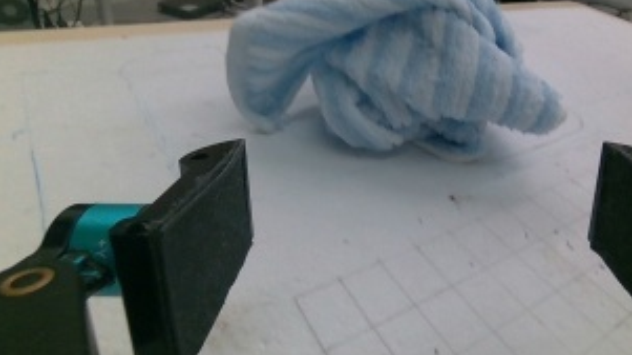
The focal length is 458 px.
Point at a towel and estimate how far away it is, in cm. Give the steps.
Location: (391, 60)
Edges: (229, 37), (524, 65)
Span in the image = √((524 − 229)² + (65 − 37)²) = 296 px
Actual span ≈ 15.0 cm
Depth = focal length × actual span / span in the image = 458 × 15.0 / 296 = 23.2 cm
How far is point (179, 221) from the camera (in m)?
0.068
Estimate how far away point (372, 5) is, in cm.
21.3
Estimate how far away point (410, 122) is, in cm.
24.7
